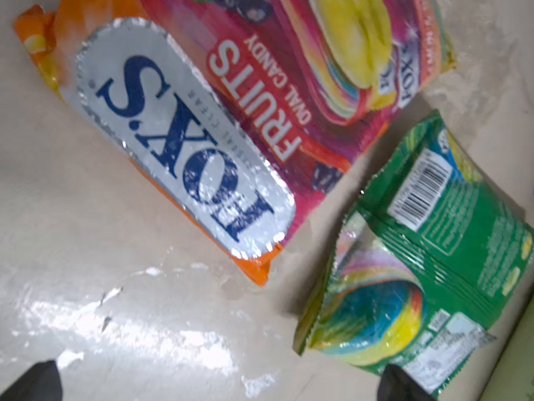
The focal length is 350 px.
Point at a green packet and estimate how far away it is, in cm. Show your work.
Pixel: (431, 259)
Opposite edges: (372, 371), (475, 167)
Size in the image = √((475 - 372)² + (371 - 167)²) = 229 px
Physical size ≈ 12.1 cm
Depth = focal length × physical size / size in the image = 350 × 12.1 / 229 = 18.5 cm
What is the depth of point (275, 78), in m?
0.119
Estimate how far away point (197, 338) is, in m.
0.178
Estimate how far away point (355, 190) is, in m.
0.194
